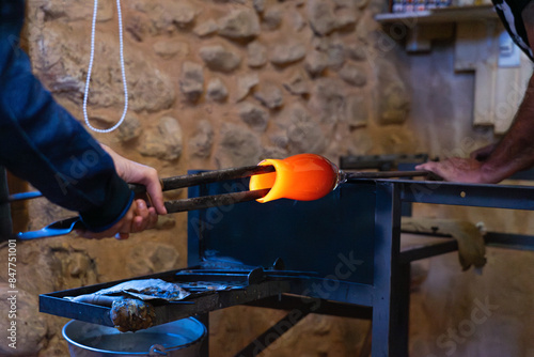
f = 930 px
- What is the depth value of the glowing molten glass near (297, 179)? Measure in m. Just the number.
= 1.84
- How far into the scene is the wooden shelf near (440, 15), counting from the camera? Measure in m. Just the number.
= 3.38
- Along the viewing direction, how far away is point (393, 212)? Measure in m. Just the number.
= 1.96
